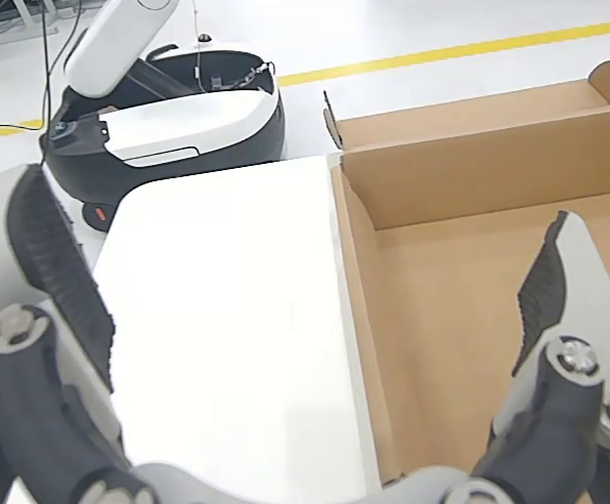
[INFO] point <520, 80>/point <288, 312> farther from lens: point <520, 80>
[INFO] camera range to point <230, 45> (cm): 156.2
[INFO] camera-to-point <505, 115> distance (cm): 55.3
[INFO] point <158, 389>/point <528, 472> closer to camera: point <528, 472>
